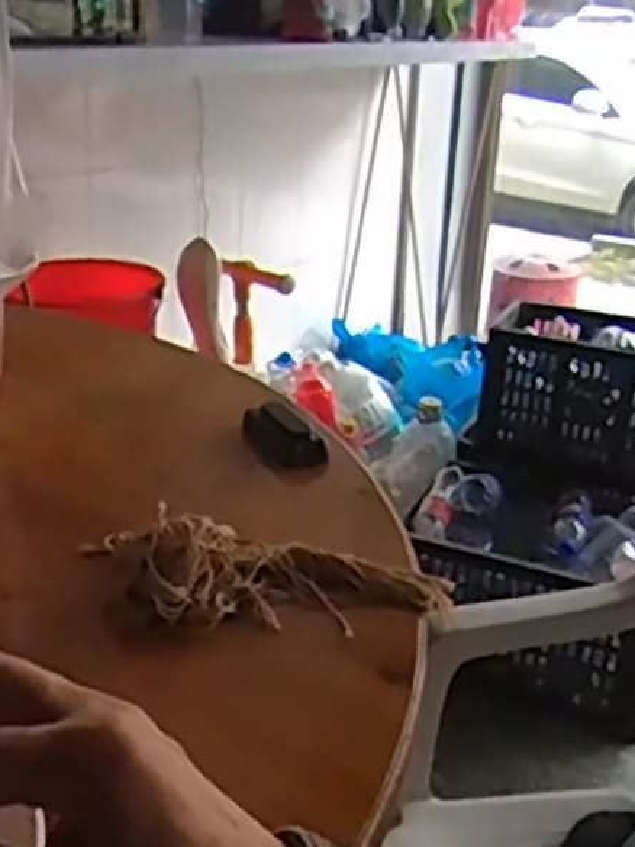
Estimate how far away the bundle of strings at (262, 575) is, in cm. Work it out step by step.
Opposite edges: (114, 532), (423, 613)
Actual size ≈ 22.8 cm
Size in pixels = √((423 - 114)² + (613 - 532)²) = 319 px
Focal length ≈ 1050 px
Depth = focal length · actual size / size in pixels = 1050 · 22.8 / 319 = 75.0 cm
